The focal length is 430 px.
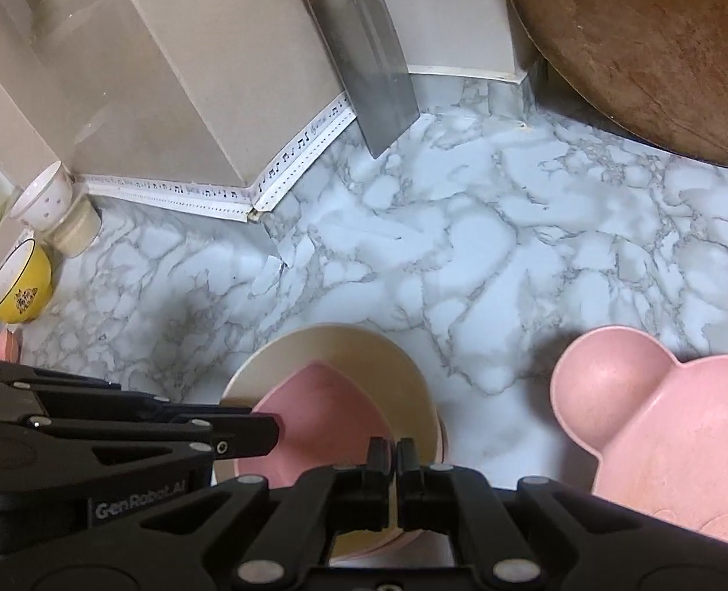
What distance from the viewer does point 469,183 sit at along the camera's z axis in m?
0.390

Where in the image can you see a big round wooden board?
[691, 47]

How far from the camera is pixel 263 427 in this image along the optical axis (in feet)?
0.579

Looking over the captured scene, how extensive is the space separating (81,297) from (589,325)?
0.581m

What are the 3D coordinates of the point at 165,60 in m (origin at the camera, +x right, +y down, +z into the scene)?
(-0.140, -0.169, 0.251)

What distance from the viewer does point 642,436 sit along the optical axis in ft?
0.620

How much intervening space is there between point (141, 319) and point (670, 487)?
0.481 meters

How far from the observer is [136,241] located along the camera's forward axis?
0.516m

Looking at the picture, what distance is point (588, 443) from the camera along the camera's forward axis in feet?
0.607

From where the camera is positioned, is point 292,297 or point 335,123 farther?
point 335,123

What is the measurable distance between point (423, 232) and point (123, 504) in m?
0.321

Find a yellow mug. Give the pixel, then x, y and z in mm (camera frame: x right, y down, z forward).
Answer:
[23, 287], at (-471, -27, 462)

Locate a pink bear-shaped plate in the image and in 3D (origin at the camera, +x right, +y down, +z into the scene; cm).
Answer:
(721, 445), at (20.4, 8.0, 17.4)

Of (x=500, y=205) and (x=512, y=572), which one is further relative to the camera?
(x=500, y=205)

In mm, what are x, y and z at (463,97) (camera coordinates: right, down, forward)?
(106, -221, 436)

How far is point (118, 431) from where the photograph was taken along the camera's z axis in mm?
110

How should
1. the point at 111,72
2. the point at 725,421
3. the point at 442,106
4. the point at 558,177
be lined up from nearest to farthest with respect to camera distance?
the point at 725,421 → the point at 111,72 → the point at 558,177 → the point at 442,106

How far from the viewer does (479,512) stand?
0.073 metres

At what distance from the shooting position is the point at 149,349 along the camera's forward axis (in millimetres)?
391

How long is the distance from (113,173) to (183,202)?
0.578 feet

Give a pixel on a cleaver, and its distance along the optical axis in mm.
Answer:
(370, 84), 406 mm
